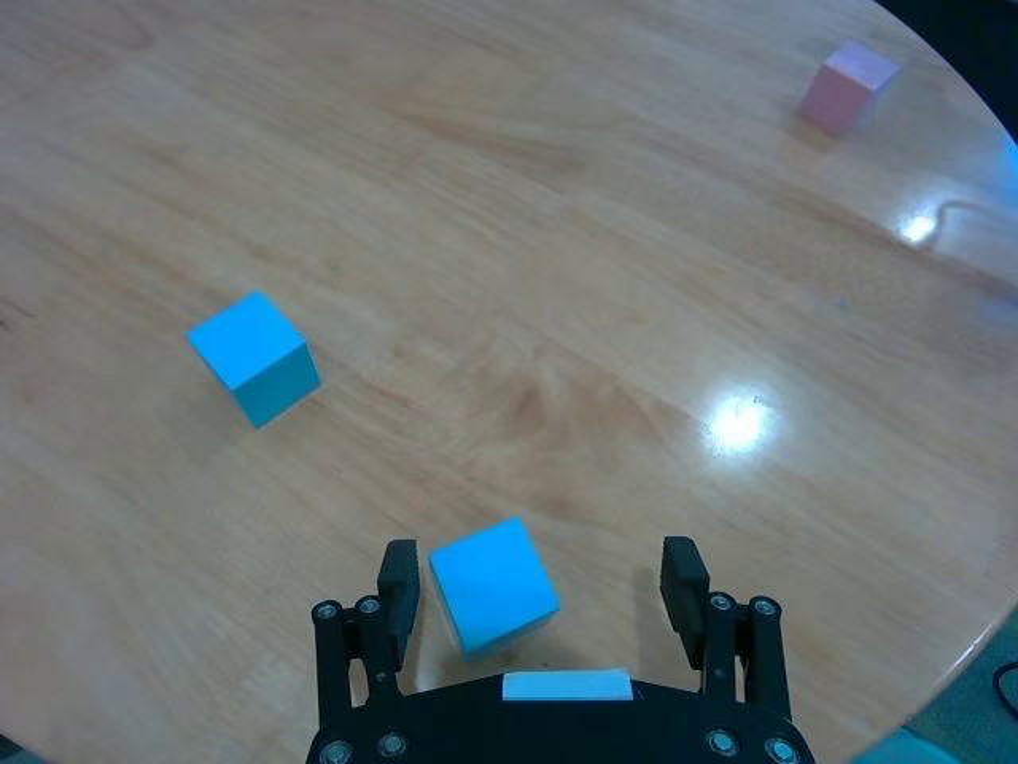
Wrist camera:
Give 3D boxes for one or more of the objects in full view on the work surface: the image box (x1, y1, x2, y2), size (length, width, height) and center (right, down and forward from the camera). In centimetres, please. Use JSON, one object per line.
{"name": "blue cube", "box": [188, 293, 320, 427], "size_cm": [3.3, 3.0, 3.1], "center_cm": [-9.1, -0.6, 22.7]}

